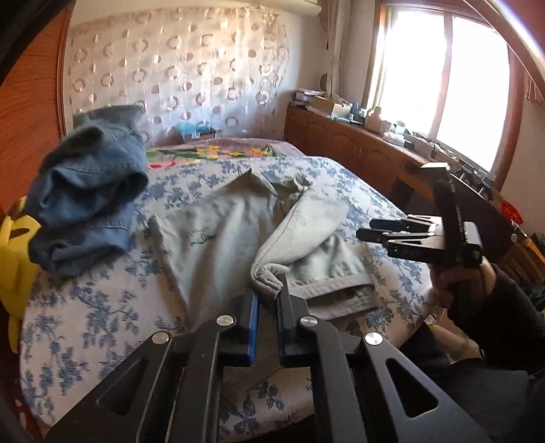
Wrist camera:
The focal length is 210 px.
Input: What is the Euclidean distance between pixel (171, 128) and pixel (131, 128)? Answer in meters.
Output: 1.8m
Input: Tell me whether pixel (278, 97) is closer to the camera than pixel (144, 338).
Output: no
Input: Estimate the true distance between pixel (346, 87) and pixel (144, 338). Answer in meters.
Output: 2.4m
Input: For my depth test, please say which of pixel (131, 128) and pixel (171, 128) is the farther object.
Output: pixel (171, 128)
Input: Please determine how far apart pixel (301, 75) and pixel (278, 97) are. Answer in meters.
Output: 0.4m
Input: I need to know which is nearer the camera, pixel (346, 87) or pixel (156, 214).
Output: pixel (156, 214)
